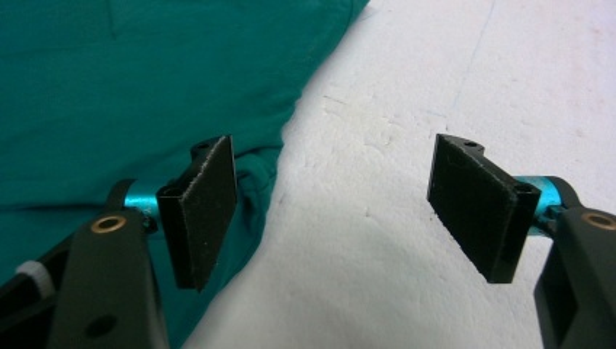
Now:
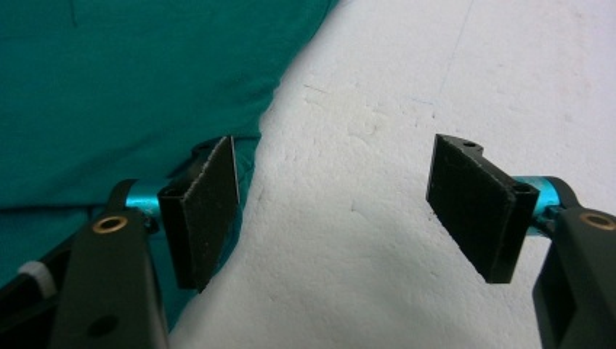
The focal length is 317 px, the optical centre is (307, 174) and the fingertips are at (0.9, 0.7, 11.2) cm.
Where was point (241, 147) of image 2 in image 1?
[265, 155]
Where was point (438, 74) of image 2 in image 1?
[452, 88]
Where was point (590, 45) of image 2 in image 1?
[605, 61]
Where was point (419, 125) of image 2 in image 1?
[432, 137]
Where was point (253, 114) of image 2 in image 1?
[277, 124]
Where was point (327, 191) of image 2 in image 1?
[344, 197]
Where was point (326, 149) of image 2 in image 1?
[343, 157]
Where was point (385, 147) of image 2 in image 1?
[400, 157]
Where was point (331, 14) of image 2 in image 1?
[351, 28]
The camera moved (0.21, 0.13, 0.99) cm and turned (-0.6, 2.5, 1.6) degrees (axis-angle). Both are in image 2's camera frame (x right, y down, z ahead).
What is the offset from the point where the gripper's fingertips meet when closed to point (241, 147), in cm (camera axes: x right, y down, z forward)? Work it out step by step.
Match in image 1: (265, 155)
Lens distortion: small
With the camera's turn undone = (265, 155) rotated by (0.6, -2.5, -1.6) degrees = (250, 153)
Shift in x = 250 - 241 = 9 px, too small to triangulate
Estimated depth ~ 14.5 cm
Right of the camera = (x - centre x) * depth / focal length = (241 - 307) * 14.5 / 317 = -3.0 cm
Down from the camera = (y - centre y) * depth / focal length = (147 - 174) * 14.5 / 317 = -1.2 cm
Offset = (right, down, depth) - fingertips = (-3.0, -1.2, 14.5) - (0.9, 0.7, 11.2) = (-3.9, -1.9, 3.3) cm
Would closing now pinch that exact spot? no
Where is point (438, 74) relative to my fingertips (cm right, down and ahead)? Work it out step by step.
Match in image 1: (452, 88)
Lens distortion: small
With the camera's turn undone = (452, 88) rotated by (0.6, -2.5, -1.6) degrees = (434, 82)
Shift in y = 82 - 74 = 8 px, too small to triangulate
Estimated depth ~ 16.8 cm
Right of the camera = (x - centre x) * depth / focal length = (438 - 307) * 16.8 / 317 = 6.9 cm
Down from the camera = (y - centre y) * depth / focal length = (74 - 174) * 16.8 / 317 = -5.3 cm
Offset = (right, down, depth) - fingertips = (6.9, -5.3, 16.8) - (0.9, 0.7, 11.2) = (6.0, -6.0, 5.6) cm
Would closing now pinch that exact spot? no
